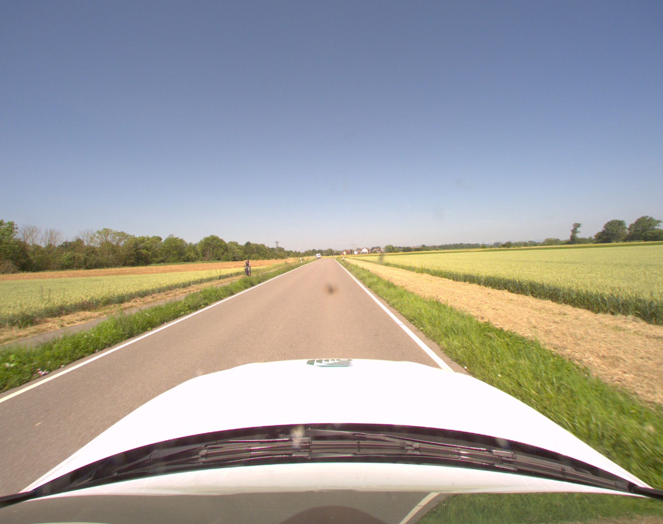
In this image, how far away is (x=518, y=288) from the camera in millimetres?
12282

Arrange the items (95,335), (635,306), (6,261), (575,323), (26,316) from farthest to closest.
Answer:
1. (6,261)
2. (26,316)
3. (635,306)
4. (575,323)
5. (95,335)

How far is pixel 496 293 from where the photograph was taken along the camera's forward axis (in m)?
12.3

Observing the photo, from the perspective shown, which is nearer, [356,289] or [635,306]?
[635,306]

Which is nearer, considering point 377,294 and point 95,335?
point 95,335

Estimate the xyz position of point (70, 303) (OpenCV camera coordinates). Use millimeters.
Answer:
(-9625, 1504, 10166)

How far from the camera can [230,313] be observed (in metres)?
7.71

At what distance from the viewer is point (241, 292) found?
40.5ft

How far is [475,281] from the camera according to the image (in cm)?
1579

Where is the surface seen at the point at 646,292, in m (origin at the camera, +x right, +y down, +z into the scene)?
(8.78, 0.82, 8.07)

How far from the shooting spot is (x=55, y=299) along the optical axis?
36.5 ft

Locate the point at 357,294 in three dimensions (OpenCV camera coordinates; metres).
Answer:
(0.92, 1.18, 10.38)

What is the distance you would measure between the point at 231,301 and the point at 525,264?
2533cm

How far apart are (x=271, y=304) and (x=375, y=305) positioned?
127 inches

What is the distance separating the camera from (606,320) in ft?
24.7

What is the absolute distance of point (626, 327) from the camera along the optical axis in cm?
686

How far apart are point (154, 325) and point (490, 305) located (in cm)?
979

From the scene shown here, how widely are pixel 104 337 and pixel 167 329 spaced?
1192 millimetres

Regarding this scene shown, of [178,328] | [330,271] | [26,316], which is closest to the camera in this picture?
[178,328]

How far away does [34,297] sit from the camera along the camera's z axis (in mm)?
12944

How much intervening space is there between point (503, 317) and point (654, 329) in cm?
295

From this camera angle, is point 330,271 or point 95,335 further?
point 330,271

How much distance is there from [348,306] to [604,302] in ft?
25.1
